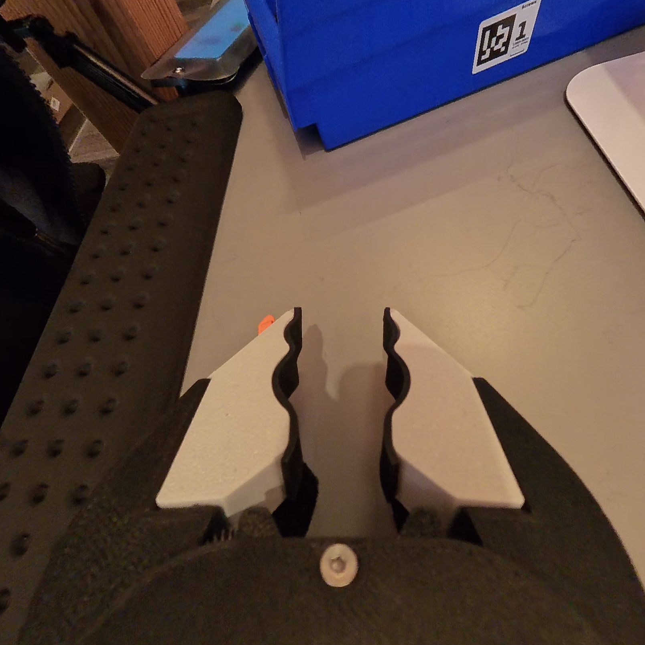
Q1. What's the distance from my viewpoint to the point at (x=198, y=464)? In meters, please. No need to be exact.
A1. Around 0.07 m.

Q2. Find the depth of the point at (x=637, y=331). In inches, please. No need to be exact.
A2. I'd estimate 6 in.

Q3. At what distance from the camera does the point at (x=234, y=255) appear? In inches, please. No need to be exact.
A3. About 9 in from the camera.

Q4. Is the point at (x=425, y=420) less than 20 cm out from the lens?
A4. Yep.

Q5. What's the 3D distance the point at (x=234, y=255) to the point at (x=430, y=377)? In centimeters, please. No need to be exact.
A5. It's about 18 cm.

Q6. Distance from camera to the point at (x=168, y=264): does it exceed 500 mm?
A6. Nope.

